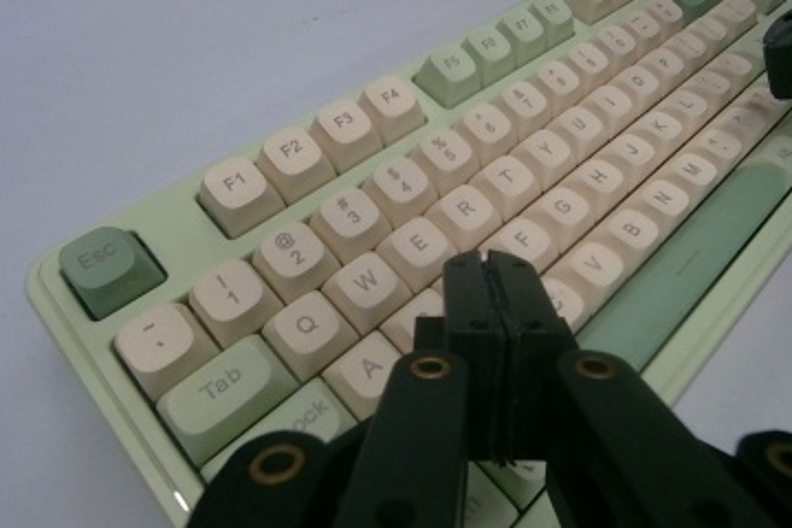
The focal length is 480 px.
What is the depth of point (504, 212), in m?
0.15
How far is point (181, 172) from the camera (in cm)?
18.2
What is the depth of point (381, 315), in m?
0.12
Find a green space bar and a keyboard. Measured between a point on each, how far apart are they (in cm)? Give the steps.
Green space bar: at (641, 313), depth ≈ 13.1 cm
Keyboard: at (584, 141), depth ≈ 16.2 cm
Difference in the image plane ≈ 5.5 cm
Depth difference = 16.2 - 13.1 = 3.1 cm
Total distance = sqrt(difference in the image plane^2 + depth difference^2) = sqrt(5.5^2 + 3.1^2) = 6.3 cm
